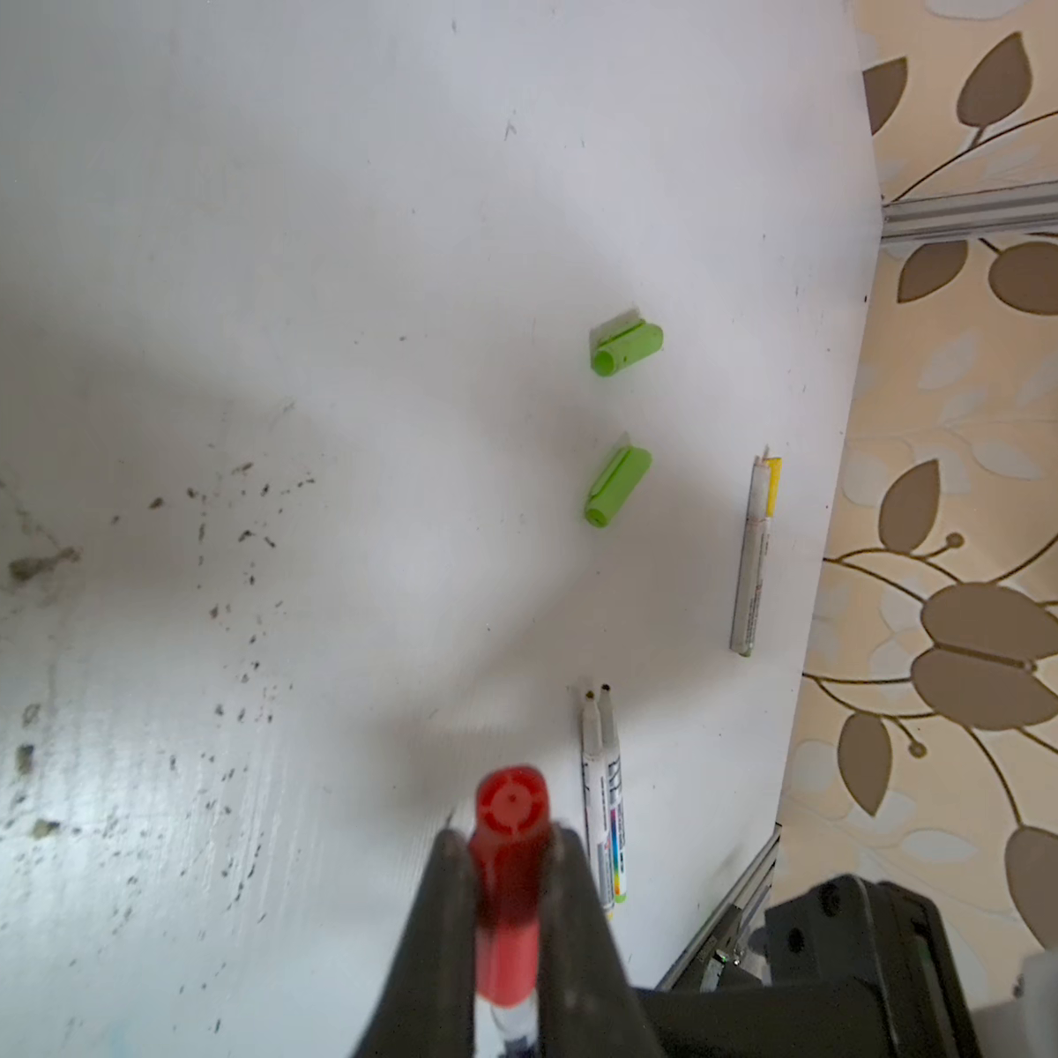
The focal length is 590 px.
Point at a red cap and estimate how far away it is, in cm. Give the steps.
Pixel: (511, 802)
Edges: (493, 1003), (516, 765)
Span in pixels = √((516 − 493)² + (1003 − 765)²) = 239 px
Physical span ≈ 3.6 cm
Distance from the camera = focal length × physical span ÷ span in pixels = 590 × 3.6 ÷ 239 = 8.9 cm
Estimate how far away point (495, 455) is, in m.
0.187
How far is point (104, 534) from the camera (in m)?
0.104
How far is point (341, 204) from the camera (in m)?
0.132
